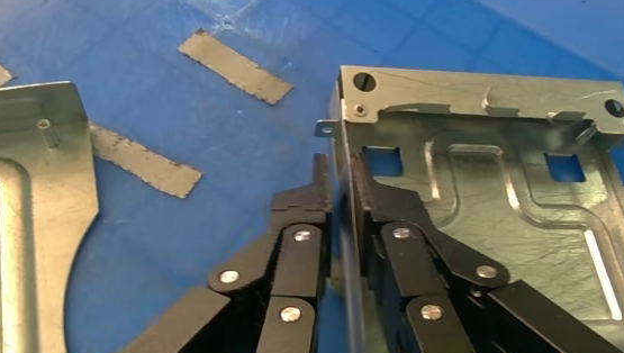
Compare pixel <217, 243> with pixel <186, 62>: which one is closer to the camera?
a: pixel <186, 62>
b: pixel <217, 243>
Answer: b
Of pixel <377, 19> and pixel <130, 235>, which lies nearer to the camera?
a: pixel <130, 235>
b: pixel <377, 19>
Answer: a
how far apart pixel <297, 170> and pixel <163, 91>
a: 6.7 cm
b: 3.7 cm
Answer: a
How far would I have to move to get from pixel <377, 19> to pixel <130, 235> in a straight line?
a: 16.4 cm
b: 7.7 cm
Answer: a
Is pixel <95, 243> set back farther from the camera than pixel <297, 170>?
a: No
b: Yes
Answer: a
